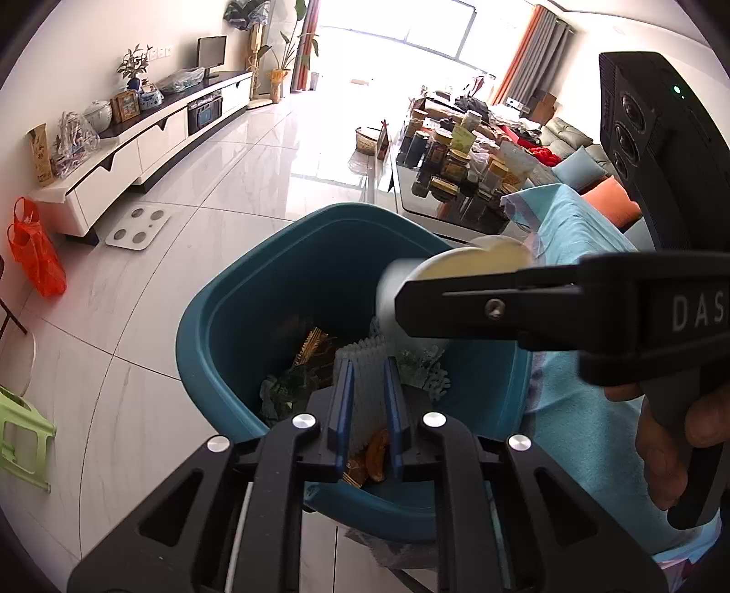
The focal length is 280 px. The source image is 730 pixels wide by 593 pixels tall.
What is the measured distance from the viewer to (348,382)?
0.317 ft

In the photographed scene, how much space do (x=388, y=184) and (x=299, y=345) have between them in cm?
98.0

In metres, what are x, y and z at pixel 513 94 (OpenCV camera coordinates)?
(1.862, -2.549, 2.517)

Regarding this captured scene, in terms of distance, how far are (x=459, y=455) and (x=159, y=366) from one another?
909 millimetres

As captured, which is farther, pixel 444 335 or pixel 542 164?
pixel 542 164

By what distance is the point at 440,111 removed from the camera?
71.83 inches

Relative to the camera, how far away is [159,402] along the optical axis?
59.7cm

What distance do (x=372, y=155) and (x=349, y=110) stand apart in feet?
4.177

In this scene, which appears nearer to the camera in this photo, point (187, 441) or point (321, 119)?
point (187, 441)

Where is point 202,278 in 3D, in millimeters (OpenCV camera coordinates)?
(-601, -59, 898)

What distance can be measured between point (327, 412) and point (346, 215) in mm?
160

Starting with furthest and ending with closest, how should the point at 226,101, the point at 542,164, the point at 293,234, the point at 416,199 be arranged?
the point at 542,164 > the point at 226,101 > the point at 416,199 > the point at 293,234

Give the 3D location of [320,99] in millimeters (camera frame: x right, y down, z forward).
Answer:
(-560, -2352, 2749)

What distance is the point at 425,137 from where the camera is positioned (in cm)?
99.2

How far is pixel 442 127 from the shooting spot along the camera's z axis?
1395mm

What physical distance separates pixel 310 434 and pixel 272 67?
10.984 ft

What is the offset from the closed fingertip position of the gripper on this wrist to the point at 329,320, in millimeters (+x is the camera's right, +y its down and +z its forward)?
(-38, -8, 151)

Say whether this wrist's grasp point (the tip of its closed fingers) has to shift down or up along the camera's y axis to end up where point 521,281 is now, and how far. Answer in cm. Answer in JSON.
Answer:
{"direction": "up", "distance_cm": 3.9}

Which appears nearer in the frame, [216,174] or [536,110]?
[216,174]

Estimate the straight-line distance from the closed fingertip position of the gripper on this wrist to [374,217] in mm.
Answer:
130

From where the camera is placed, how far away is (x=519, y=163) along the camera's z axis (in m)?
0.901

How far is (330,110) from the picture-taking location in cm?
248.4

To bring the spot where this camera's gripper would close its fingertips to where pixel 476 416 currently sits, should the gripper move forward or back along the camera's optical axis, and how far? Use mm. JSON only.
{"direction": "forward", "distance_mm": 66}

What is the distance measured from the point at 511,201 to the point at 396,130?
987 mm

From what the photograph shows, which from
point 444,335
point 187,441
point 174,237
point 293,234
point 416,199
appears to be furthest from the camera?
point 174,237

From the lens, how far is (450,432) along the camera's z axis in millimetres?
69

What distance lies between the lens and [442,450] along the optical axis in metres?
0.064
